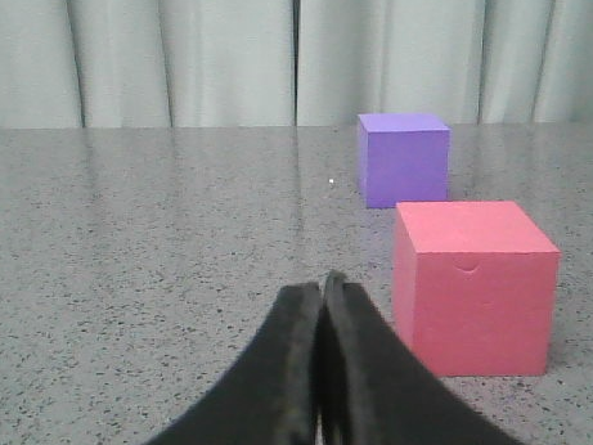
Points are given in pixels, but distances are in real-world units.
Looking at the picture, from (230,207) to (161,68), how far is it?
0.962ft

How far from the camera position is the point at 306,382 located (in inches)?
3.37

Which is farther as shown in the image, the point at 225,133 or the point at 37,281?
the point at 225,133

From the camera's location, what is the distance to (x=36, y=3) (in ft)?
2.190

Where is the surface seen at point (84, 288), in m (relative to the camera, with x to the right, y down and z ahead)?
(-0.120, 0.037, 0.367)

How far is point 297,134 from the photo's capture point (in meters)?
0.692

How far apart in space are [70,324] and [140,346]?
46mm

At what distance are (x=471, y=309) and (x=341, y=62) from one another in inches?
19.19

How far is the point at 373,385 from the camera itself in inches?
3.17

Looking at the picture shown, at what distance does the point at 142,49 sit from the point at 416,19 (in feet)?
0.995

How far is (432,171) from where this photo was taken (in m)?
0.460

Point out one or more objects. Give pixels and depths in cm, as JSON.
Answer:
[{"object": "purple cube", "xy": [404, 158], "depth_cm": 45.6}, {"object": "pink cube", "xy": [475, 286], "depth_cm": 26.4}]

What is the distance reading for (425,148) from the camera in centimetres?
45.3

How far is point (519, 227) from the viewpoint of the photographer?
0.282 metres

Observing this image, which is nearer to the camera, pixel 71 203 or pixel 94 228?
pixel 94 228

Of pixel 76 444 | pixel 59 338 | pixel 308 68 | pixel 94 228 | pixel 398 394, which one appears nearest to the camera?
pixel 398 394

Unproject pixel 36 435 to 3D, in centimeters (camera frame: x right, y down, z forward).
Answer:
(-10.0, 8.2, 25.7)

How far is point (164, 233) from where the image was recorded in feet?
1.442
